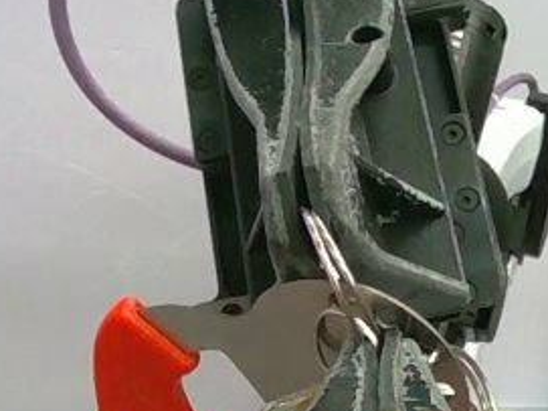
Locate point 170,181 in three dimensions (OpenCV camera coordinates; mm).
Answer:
(-91, -21, 826)

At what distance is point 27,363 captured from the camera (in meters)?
0.905

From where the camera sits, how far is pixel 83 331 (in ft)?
2.920

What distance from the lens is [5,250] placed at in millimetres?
858

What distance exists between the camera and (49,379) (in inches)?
35.90

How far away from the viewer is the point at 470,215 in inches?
8.45

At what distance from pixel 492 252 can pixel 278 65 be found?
6.8 centimetres

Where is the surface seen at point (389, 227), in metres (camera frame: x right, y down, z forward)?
(0.028, 0.005, 0.205)

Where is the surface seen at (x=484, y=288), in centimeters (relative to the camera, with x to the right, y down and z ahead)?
(5.1, 2.0, 20.7)

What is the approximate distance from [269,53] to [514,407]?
2.630 ft

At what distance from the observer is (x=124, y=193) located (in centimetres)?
83.2

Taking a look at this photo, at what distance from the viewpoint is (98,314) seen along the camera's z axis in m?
0.883

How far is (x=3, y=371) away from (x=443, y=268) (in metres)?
0.787

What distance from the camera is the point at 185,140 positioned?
811 millimetres

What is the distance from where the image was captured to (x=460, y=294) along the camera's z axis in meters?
0.194
